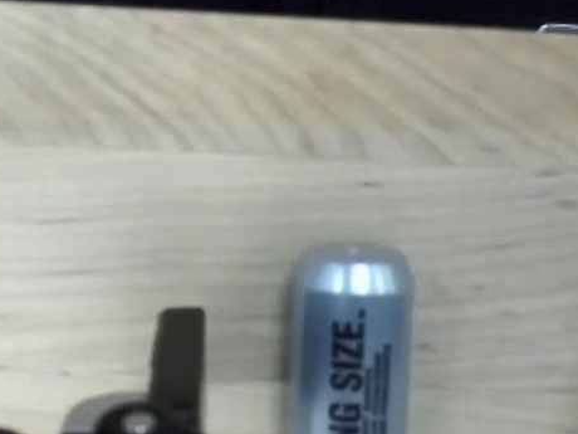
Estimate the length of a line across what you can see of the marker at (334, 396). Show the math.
Actual size ≈ 2.1 cm
Endpoints: (284, 395), (407, 399)
Size in the image = √((407 − 284)² + (399 − 395)²) = 123 px
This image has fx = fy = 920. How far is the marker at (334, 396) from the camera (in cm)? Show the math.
Depth = focal length × actual size / size in the image = 920 × 2.1 / 123 = 15.7 cm
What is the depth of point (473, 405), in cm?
17.5
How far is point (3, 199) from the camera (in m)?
0.166
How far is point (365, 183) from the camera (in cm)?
16.6
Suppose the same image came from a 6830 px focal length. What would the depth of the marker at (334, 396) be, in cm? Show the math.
Depth = focal length × actual size / size in the image = 6830 × 2.1 / 123 = 116.6 cm
